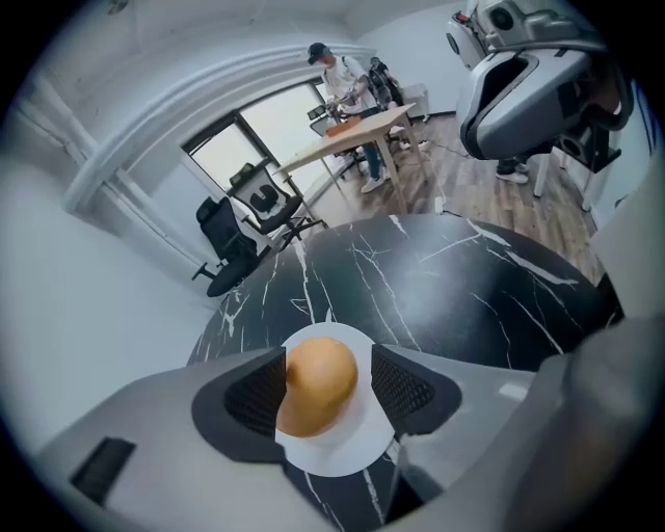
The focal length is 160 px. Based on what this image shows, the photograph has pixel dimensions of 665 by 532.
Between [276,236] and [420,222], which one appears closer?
[420,222]

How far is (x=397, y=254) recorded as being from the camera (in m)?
0.191

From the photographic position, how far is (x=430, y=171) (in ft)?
4.448

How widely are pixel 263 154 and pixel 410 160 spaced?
2074mm

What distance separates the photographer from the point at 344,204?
1.861 metres

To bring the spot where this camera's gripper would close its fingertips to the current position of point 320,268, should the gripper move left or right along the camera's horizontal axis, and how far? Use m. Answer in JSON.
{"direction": "left", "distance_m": 0.025}

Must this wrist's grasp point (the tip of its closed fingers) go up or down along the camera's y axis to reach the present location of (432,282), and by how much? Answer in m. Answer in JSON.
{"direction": "up", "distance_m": 0.038}

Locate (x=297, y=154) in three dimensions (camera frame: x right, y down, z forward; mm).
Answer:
(-393, -1321, 1575)

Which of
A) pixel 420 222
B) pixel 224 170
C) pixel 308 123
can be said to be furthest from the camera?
pixel 308 123

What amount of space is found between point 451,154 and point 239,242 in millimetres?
2488

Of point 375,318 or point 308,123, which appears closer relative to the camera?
point 375,318

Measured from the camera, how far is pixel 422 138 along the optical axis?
6.256ft

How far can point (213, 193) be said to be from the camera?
4.866 feet

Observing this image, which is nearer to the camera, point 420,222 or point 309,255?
point 420,222

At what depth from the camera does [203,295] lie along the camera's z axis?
1623 mm

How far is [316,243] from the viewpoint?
0.298 m

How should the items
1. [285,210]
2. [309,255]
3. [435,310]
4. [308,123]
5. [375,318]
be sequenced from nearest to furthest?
1. [435,310]
2. [375,318]
3. [309,255]
4. [285,210]
5. [308,123]

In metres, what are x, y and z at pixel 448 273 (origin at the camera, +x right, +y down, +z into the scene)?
(0.123, 0.007, 0.143)

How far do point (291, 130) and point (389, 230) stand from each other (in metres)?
2.962

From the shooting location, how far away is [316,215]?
6.742 ft

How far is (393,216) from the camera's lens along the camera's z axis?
0.776 ft

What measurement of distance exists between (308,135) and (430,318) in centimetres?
324.2

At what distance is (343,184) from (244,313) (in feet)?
7.914

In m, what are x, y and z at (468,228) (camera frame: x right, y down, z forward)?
(0.171, -0.050, 0.157)

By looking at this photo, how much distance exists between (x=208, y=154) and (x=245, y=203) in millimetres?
899

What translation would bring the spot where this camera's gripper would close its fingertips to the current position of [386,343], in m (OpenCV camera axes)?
(0.044, 0.019, 0.027)

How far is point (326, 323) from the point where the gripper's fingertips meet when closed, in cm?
6.4
